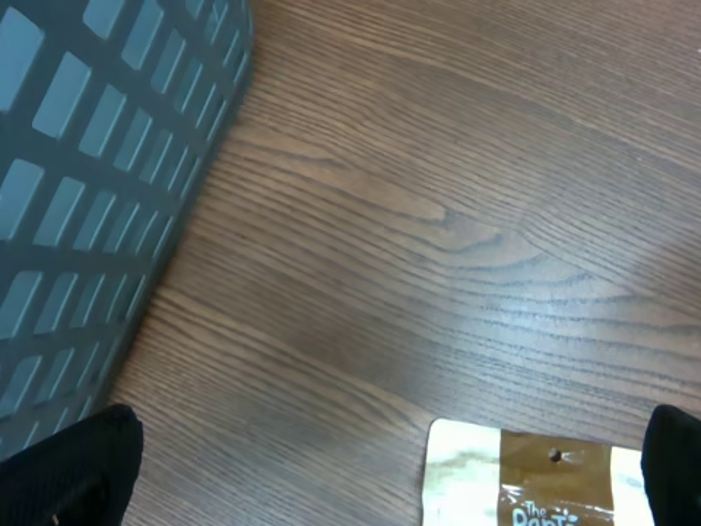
From fingertips to the PanTree pouch, what's the distance in mm?
220 mm
